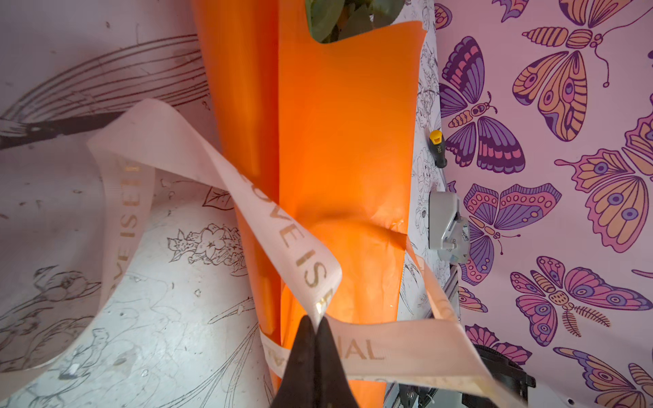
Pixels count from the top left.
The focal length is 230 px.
> Pixel 58,308 or pixel 134,43: which one is farther away from the camera?
(A) pixel 134,43
(B) pixel 58,308
(A)
> If I'm looking through this camera, how far away is pixel 116,206?
(A) 124 millimeters
(B) 30 millimeters
(C) 61 millimeters
(A)
> Need depth of pixel 48,282 from the camera.
(A) 431 millimeters
(B) 866 millimeters
(C) 106 millimeters
(D) 214 millimeters
(C)
